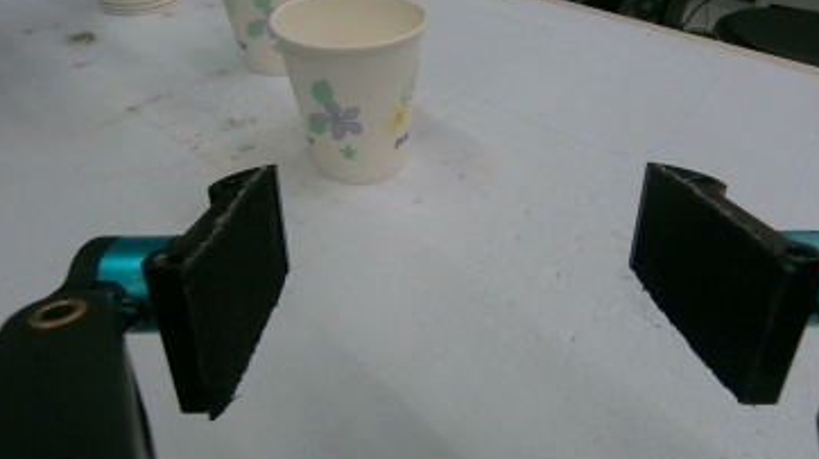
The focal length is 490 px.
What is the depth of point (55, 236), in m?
0.233
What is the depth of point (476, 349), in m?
0.190
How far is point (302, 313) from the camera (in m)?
0.202
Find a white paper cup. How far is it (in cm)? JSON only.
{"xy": [345, 32], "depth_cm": 26.0}
